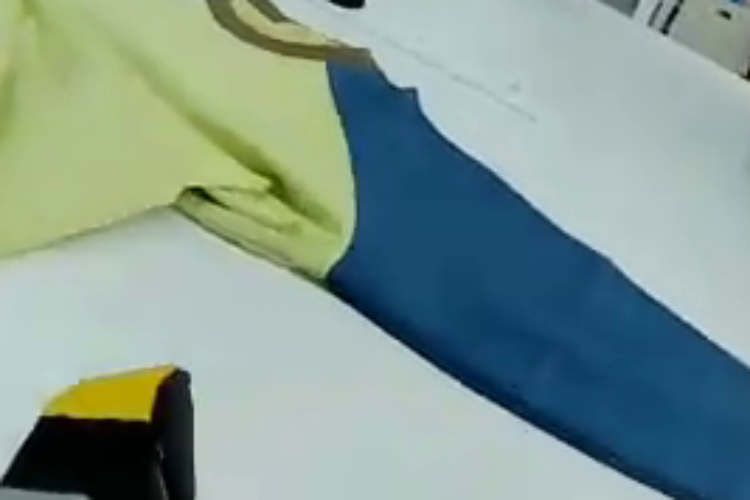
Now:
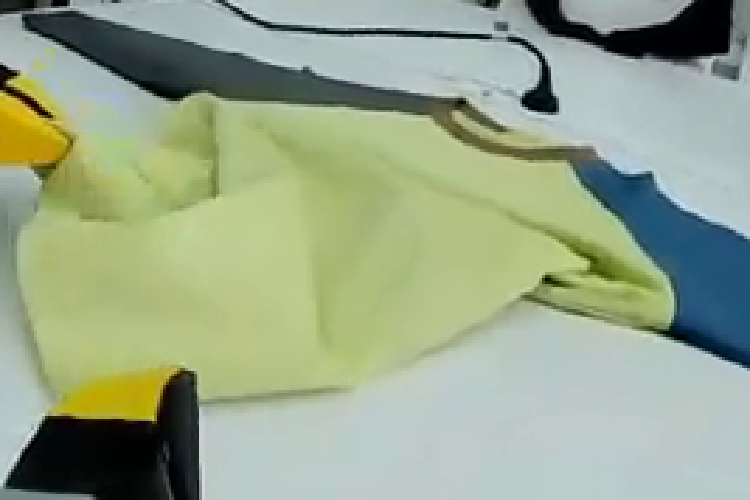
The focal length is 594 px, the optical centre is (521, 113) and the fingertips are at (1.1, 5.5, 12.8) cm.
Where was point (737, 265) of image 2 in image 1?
[470, 215]
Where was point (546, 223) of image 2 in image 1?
[226, 128]
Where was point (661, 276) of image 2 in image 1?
[348, 213]
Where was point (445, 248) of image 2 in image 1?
[110, 136]
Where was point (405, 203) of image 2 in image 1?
[91, 82]
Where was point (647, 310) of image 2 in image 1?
[301, 249]
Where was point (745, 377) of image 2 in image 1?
[388, 346]
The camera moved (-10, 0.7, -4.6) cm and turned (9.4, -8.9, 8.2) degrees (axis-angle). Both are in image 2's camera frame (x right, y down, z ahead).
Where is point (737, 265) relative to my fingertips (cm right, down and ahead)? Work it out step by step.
Same point in image 1: (470, 215)
Lens distortion: too large to triangulate
Depth ≈ 33.3 cm
Right of the camera ≈ 13.0 cm
Down from the camera ≈ 9.2 cm
Offset = (right, down, depth) − fingertips = (13.0, 9.2, 33.3) − (1.1, 5.5, 12.8) = (11.9, 3.7, 20.5) cm
Would closing now pinch that exact spot? no
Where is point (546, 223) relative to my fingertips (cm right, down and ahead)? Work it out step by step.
Same point in image 1: (226, 128)
Lens distortion: too large to triangulate
Depth ≈ 30.5 cm
Right of the camera = (x − centre x) × depth ÷ focal length = (546 − 521) × 30.5 ÷ 594 = 1.3 cm
Down from the camera = (y − centre y) × depth ÷ focal length = (223 − 113) × 30.5 ÷ 594 = 5.6 cm
Offset = (right, down, depth) − fingertips = (1.3, 5.6, 30.5) − (1.1, 5.5, 12.8) = (0.2, 0.1, 17.7) cm
Would closing now pinch that exact spot? no
